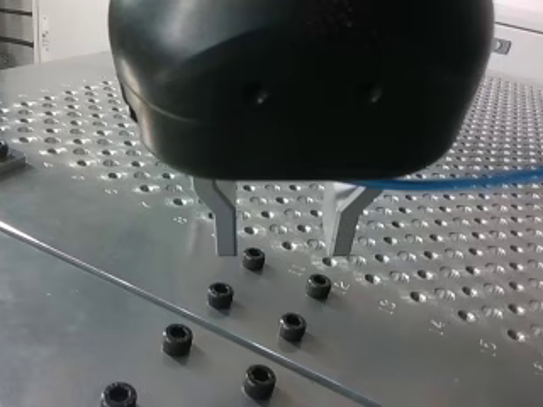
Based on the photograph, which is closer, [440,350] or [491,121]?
[440,350]

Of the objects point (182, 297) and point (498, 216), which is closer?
point (182, 297)

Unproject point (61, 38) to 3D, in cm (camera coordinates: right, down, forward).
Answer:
(-66.4, -52.4, 162.5)

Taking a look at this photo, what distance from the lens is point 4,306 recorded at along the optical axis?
0.168 metres

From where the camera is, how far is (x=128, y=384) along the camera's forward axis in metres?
0.145

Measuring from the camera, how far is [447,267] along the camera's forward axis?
25.0cm

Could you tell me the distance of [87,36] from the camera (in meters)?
1.580

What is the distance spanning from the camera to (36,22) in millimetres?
1646

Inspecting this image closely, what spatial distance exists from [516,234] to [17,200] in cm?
26.3

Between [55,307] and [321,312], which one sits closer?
[55,307]

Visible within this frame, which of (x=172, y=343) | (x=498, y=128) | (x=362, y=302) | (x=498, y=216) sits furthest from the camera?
(x=498, y=128)

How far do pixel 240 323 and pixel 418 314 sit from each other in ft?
0.248

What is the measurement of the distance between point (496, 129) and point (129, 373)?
42.9 cm

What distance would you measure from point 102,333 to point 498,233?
22.3cm

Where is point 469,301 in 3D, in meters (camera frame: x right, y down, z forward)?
(0.085, 0.042, 0.228)

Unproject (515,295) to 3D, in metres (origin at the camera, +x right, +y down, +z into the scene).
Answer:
(0.110, 0.042, 0.239)

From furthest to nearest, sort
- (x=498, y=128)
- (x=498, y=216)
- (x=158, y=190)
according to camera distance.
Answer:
1. (x=498, y=128)
2. (x=498, y=216)
3. (x=158, y=190)

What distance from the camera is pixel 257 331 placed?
0.183 metres

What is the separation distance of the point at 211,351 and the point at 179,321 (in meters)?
0.018

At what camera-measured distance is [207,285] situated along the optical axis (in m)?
0.201

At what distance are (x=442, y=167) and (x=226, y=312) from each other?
23.8 centimetres

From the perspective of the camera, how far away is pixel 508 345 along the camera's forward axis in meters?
0.206

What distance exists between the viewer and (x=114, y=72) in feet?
1.380
